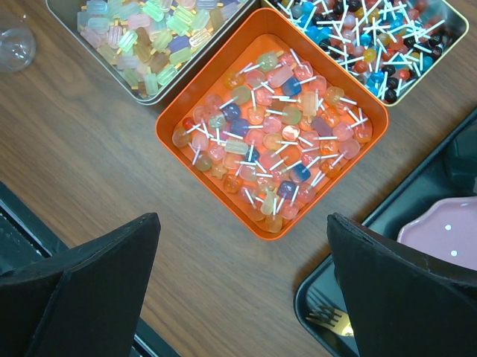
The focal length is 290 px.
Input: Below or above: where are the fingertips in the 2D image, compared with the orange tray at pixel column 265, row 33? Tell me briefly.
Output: The fingertips appear below the orange tray at pixel column 265, row 33 in the 2D image.
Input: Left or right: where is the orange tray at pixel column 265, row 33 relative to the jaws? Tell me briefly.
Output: My answer: right.
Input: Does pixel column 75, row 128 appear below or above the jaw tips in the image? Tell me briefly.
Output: In the image, pixel column 75, row 128 is above the jaw tips.
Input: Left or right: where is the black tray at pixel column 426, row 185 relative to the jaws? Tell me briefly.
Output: My answer: right.
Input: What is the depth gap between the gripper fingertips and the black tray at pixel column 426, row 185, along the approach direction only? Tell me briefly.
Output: It's 128 millimeters.
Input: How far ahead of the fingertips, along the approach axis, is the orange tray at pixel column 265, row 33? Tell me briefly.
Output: About 279 millimeters, forward only.
